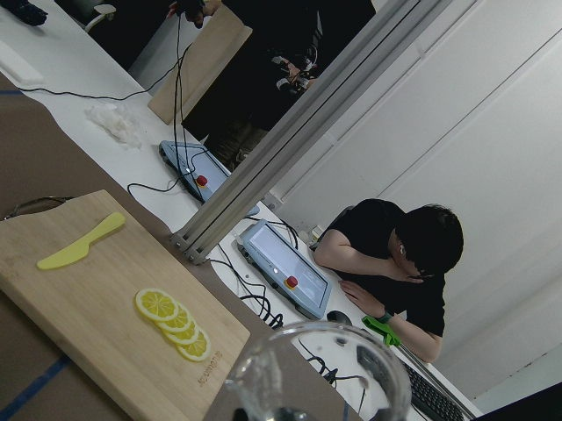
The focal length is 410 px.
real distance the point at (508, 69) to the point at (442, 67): 0.35 m
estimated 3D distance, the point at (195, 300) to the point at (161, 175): 0.53 m
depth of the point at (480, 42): 2.20 m
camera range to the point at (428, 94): 2.32 m
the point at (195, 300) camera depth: 0.61 m
